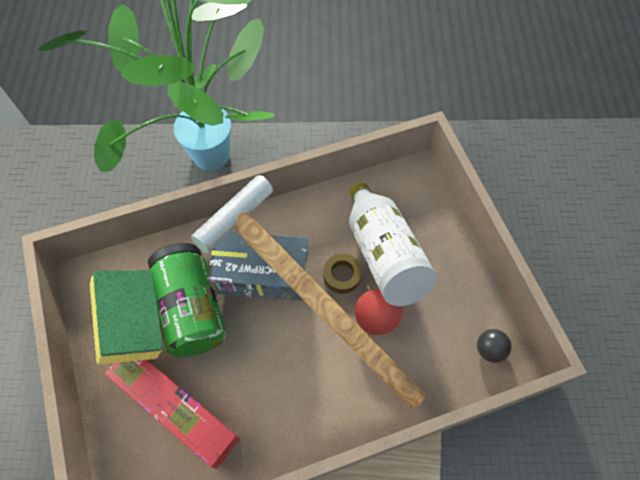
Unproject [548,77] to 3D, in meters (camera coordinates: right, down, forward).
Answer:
(0.749, -0.533, 1.846)

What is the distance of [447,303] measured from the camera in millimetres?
766

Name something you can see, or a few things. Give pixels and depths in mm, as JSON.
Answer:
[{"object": "ball", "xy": [494, 345], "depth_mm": 699}, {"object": "bottle", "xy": [390, 248], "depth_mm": 686}]

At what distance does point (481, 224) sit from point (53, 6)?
187.6 centimetres

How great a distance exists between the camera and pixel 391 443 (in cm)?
62.2

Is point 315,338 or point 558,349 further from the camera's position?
point 315,338

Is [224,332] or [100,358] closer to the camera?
[100,358]

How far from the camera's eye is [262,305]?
2.517ft

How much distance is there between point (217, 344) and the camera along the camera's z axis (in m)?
0.722

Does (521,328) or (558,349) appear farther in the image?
(521,328)

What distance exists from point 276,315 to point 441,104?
125.3cm

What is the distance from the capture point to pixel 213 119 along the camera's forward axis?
0.698 meters

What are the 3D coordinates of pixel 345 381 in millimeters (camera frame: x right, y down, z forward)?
(33, 181, 722)

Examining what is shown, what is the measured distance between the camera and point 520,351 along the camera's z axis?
73.7 centimetres

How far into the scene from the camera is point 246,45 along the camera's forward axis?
0.734 m

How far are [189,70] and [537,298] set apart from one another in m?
0.502

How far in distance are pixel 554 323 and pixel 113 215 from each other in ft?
1.890

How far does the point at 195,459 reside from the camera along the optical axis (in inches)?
26.92
